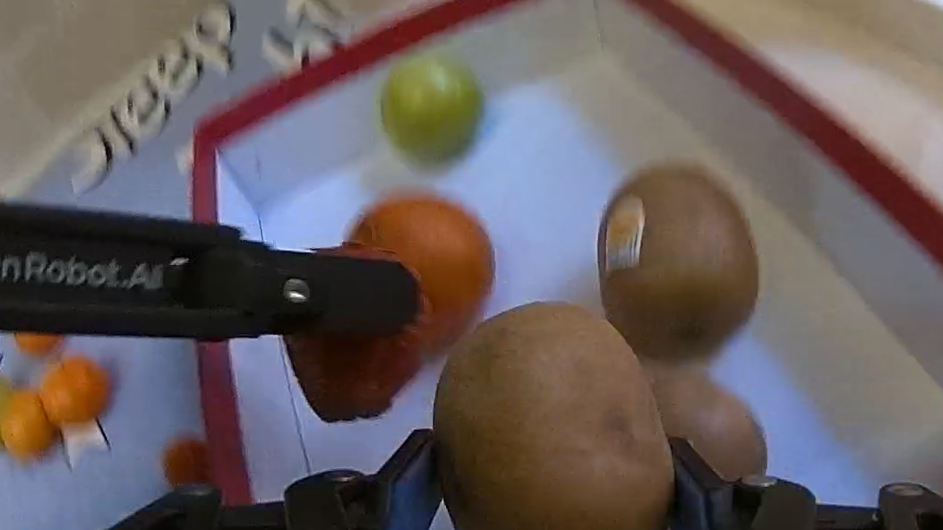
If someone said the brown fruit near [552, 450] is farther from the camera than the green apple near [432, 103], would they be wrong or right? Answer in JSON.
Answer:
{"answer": "wrong"}
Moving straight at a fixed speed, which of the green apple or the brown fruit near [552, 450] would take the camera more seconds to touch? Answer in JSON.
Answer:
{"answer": "the green apple"}
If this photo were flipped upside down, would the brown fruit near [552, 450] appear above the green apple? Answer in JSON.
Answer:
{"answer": "yes"}
